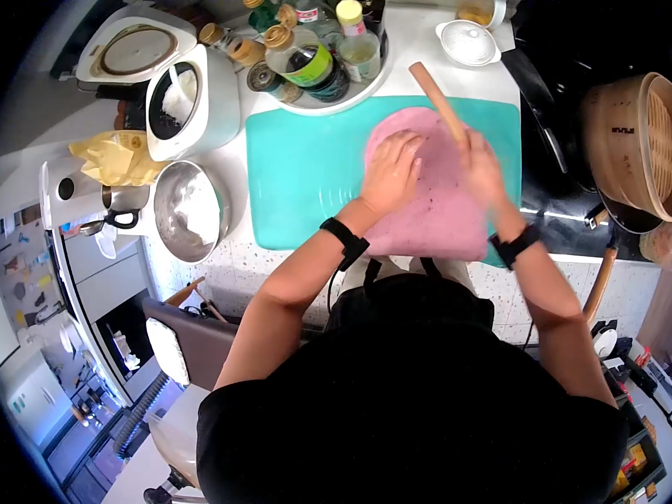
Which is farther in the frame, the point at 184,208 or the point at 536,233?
the point at 184,208

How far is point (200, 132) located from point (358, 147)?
0.322 m

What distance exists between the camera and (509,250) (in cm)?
32.2

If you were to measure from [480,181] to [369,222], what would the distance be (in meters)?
0.186

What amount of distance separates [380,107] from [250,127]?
11.70 inches

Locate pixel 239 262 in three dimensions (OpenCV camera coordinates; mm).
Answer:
(-655, 67, 1664)

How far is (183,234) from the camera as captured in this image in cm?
61.6

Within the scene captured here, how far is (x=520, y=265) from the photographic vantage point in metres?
0.303

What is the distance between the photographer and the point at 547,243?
0.443 meters

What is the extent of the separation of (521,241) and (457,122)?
216mm

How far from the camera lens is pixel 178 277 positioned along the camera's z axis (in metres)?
1.910

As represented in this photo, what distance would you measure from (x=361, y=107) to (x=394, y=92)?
0.248 ft

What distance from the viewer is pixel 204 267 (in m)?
1.749

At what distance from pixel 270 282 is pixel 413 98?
0.427 meters

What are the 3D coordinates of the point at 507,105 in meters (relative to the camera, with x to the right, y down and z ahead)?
(0.351, -0.313, 0.389)

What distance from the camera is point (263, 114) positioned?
0.508 metres

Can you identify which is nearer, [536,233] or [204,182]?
[536,233]

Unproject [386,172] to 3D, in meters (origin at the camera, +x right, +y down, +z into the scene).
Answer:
(0.075, -0.120, 0.373)

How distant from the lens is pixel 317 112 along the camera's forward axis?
0.484 meters

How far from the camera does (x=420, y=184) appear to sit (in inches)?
19.11
